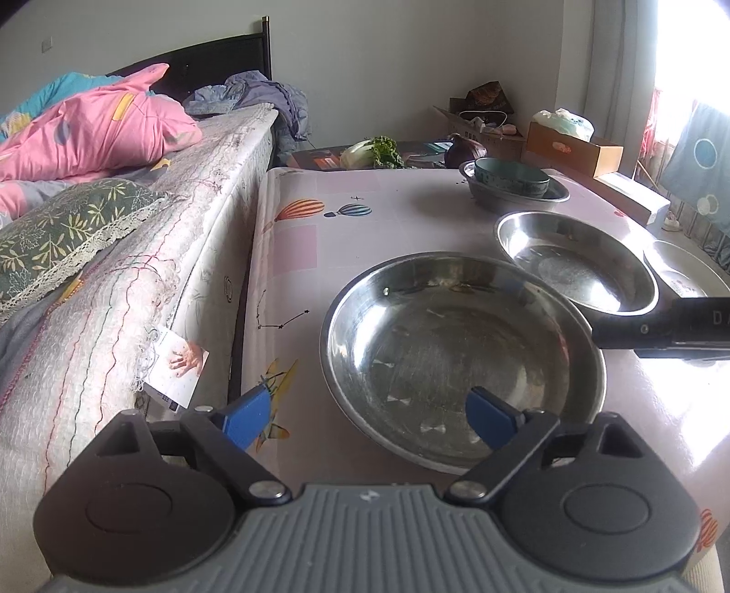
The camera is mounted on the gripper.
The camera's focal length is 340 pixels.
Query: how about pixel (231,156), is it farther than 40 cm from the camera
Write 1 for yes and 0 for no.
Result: 1
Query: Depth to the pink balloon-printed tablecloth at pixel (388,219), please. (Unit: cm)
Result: Roughly 41 cm.
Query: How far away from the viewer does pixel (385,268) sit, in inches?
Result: Approximately 10 in.
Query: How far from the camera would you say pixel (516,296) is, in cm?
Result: Its depth is about 26 cm.
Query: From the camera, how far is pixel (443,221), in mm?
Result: I'd estimate 411 mm.
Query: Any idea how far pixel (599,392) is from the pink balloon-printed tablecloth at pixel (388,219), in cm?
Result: Somewhere around 31 cm.
